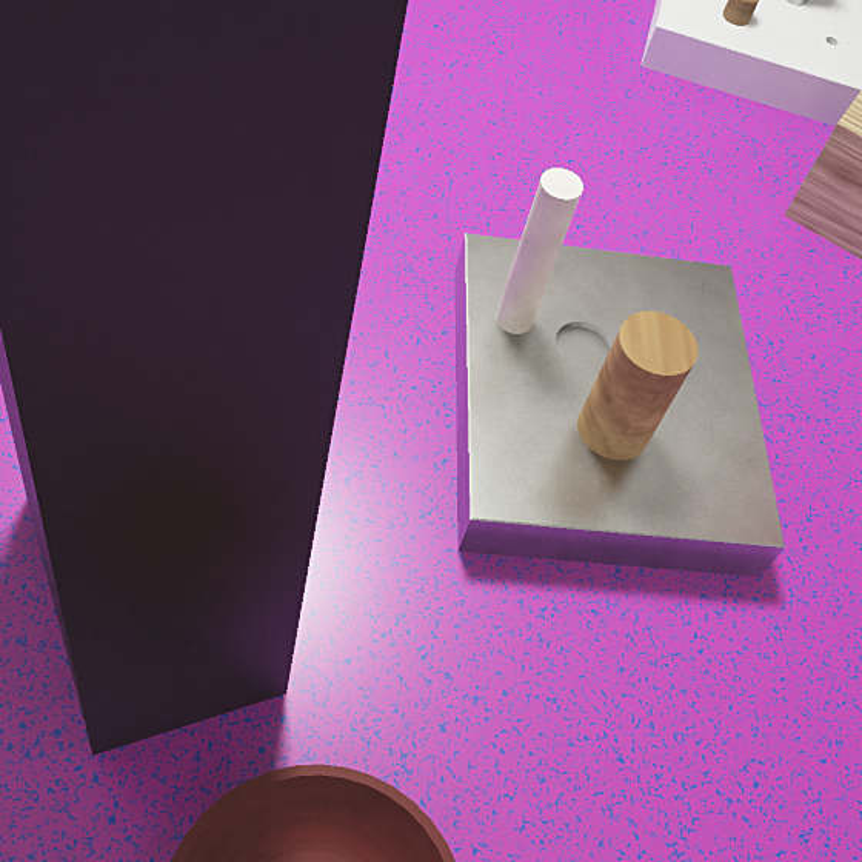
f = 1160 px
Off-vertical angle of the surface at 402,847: 41°
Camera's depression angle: 54°
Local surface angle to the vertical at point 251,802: 31°
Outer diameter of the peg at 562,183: 0.013 meters
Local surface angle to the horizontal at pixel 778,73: 89°
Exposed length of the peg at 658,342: 0.048 meters
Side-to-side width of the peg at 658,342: 0.025 meters
